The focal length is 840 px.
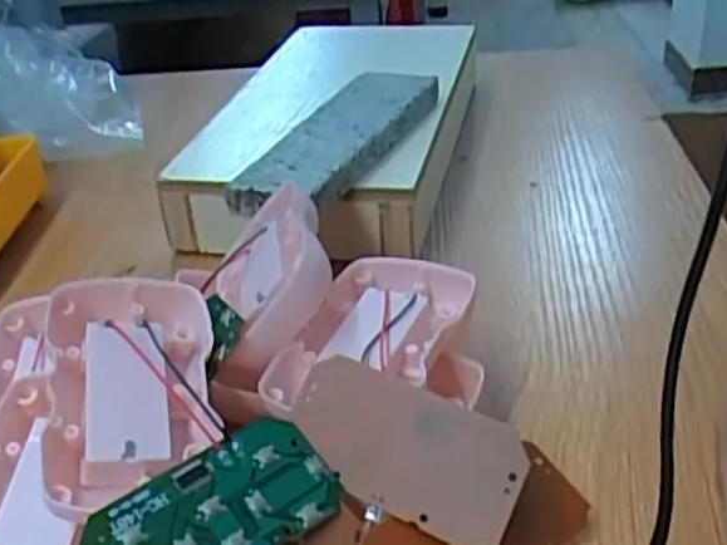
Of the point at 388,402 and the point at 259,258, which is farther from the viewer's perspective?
the point at 259,258

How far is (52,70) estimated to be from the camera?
1.852 ft

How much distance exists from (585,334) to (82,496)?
0.697ft

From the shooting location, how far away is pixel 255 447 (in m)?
0.257

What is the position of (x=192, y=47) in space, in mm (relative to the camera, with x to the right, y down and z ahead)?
(-207, -273, 1008)

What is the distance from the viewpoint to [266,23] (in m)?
0.967

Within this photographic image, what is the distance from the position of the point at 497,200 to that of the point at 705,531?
0.241 metres

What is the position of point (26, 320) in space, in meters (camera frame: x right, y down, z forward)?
(-0.136, 0.019, 0.332)

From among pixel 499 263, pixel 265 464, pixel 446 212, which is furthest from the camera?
pixel 446 212

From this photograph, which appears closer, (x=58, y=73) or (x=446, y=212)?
(x=446, y=212)

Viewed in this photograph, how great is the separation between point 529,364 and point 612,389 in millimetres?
34

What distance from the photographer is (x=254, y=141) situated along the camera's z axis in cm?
45.2

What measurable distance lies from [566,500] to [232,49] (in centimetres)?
84.3

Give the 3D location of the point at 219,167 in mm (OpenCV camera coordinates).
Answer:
(-73, -53, 422)

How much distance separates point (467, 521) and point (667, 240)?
9.10 inches

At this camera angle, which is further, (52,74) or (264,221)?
(52,74)

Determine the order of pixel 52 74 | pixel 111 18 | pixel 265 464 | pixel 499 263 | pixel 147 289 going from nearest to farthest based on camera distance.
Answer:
pixel 265 464 < pixel 147 289 < pixel 499 263 < pixel 52 74 < pixel 111 18

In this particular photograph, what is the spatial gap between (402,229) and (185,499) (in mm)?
199

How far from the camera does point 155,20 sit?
0.970 metres

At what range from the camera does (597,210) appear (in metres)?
0.455

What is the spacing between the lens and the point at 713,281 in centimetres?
38.2

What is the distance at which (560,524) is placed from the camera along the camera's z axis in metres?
0.262

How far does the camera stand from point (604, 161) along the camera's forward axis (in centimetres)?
49.5
